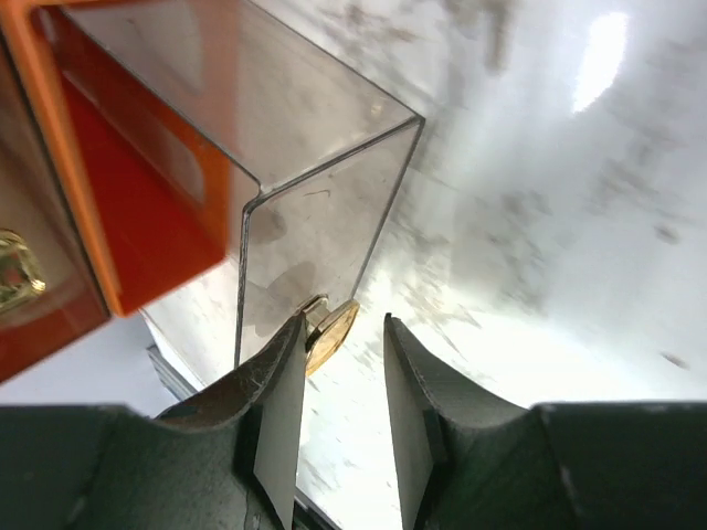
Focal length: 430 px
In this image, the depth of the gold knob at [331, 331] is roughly 16cm.
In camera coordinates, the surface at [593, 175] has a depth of 11cm.
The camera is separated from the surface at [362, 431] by 27cm.
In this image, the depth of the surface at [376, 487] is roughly 30cm.
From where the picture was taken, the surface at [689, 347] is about 11cm away.
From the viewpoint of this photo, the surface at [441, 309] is 17cm away.
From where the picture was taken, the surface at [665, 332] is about 11cm away.
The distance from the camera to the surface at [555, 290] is 13cm.
